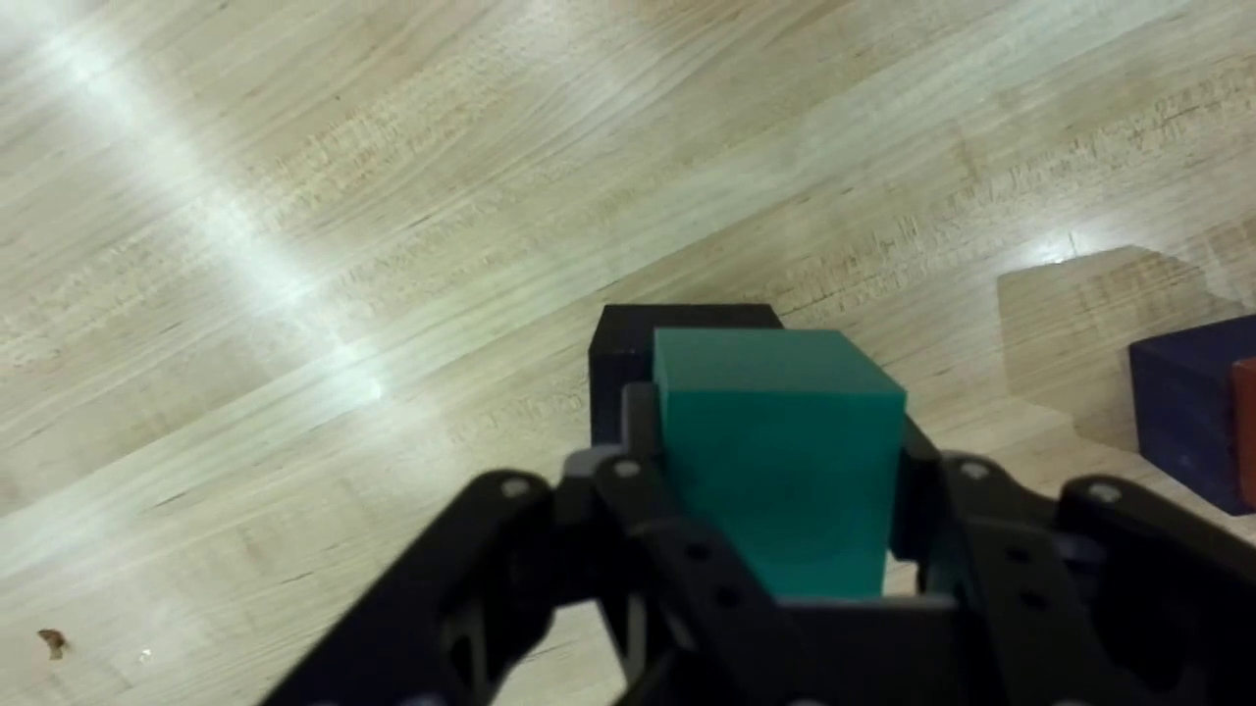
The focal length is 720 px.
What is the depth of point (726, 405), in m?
0.134
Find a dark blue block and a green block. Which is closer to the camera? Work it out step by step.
Dark blue block: at (1179, 361), depth: about 25.7 cm
Green block: at (782, 410), depth: about 13.4 cm
Depths: 13.4 < 25.7
Closer to the camera: green block
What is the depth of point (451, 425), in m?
0.311
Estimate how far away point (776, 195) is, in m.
0.274
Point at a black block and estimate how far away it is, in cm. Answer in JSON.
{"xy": [621, 349], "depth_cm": 22.4}
